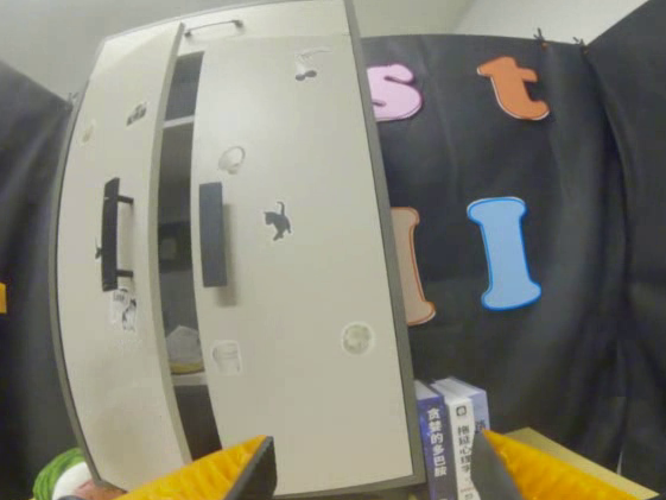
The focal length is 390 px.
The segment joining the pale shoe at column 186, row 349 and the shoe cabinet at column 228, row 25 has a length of 26.2 inches.
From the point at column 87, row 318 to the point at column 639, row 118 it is 53.7 inches.
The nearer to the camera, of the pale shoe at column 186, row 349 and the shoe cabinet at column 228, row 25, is the pale shoe.
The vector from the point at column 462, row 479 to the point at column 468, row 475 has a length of 0.4 inches.
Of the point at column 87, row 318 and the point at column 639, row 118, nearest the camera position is the point at column 87, row 318.
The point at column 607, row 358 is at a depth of 33.3 inches.
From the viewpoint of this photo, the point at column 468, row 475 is 17.0 inches away.
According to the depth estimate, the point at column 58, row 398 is 31.6 inches from the camera.
